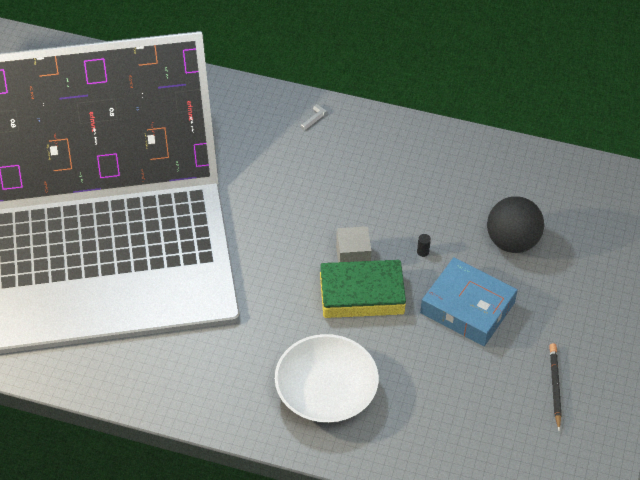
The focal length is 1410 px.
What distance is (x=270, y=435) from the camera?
1514mm

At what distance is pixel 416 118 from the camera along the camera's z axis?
180.3cm

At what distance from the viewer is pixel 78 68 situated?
5.395 feet

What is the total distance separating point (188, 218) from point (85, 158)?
14.2 cm

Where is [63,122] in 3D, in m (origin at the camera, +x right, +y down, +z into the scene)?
(-0.302, -0.139, 1.663)

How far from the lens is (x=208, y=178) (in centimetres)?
171.2

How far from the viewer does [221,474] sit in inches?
88.18

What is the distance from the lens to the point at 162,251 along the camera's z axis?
1.649 meters

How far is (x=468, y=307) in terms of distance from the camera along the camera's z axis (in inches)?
62.48

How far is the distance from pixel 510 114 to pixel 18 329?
1.395 meters

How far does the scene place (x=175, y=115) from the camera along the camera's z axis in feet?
5.512

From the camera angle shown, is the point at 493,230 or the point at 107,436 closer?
the point at 493,230

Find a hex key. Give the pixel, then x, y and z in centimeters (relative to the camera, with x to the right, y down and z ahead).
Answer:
(315, 117), at (-0.6, -15.6, 179.1)

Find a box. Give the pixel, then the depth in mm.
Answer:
(468,301), 1592 mm

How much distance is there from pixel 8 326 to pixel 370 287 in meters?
0.410

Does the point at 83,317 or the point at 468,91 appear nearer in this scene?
the point at 83,317

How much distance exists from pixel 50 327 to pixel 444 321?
1.456ft

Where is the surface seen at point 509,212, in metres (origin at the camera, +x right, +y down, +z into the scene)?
(0.219, -0.032, 1.626)

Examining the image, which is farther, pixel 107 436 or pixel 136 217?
pixel 107 436
